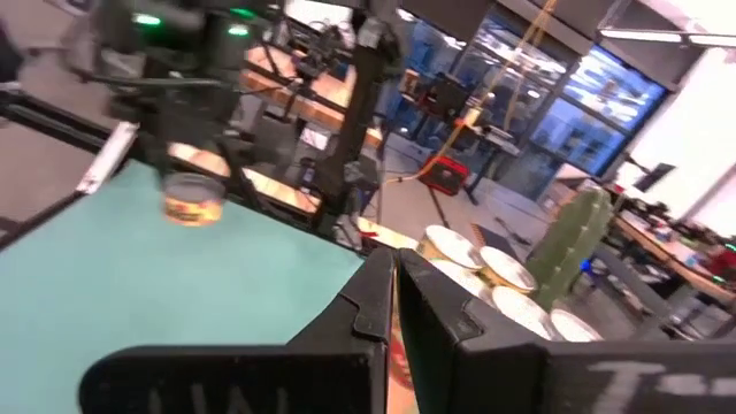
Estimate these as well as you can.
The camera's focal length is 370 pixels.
<question>In terms of distance from the camera, does the spot at pixel (145, 225) exceed the spot at pixel (430, 162)?</question>
<answer>No</answer>
<question>Say how far the spot at pixel (569, 261) is from the spot at pixel (654, 46).</question>
<answer>5.24 m</answer>
<question>In this picture, how far from the camera is the spot at pixel (569, 261)?</question>
<answer>I'd estimate 0.51 m.</answer>
